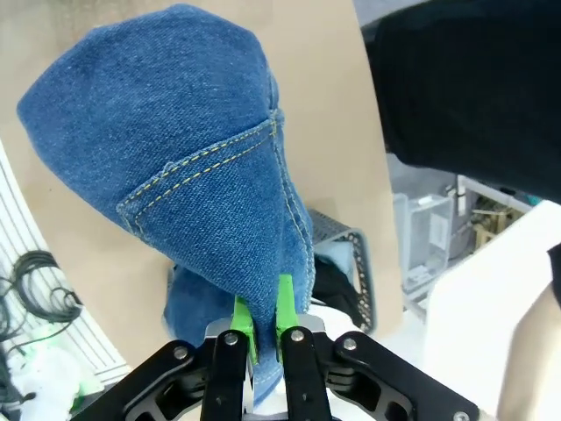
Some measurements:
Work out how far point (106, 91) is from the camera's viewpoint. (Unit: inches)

3.7in

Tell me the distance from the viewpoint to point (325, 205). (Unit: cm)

54.8cm

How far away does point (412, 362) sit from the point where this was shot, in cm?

162.9cm

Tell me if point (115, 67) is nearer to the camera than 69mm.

Nope

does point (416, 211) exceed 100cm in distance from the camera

Yep

